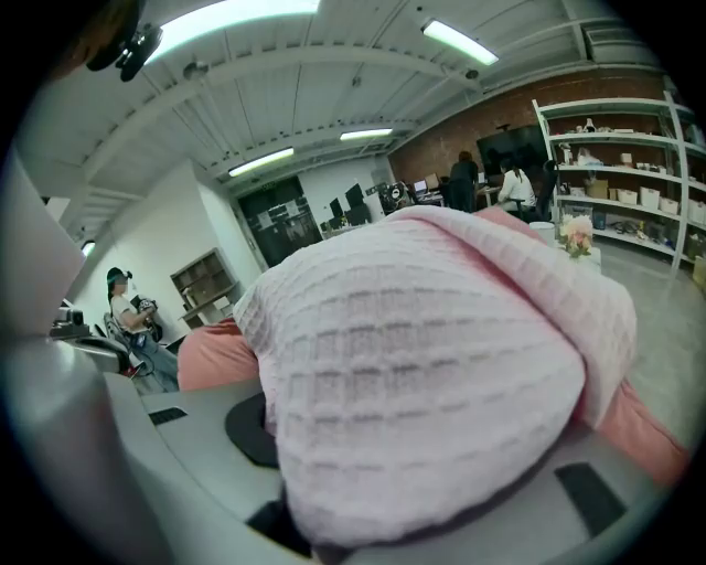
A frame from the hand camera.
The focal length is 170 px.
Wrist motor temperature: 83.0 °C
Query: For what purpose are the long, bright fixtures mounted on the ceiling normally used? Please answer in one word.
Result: Lighting
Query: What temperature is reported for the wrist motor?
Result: 83.0 °C
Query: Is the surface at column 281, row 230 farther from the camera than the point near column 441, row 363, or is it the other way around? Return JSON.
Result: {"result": "surface at column 281, row 230"}
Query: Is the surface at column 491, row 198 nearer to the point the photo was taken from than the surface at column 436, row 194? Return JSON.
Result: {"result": true}
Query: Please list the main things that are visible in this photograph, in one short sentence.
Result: The photograph shows a pale pink waffle-textured cloth, several people, a shelving unit with containers, flowers, monitors, a wall-mounted screen and ceiling lights.
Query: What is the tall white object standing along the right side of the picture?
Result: It is a shelving unit.
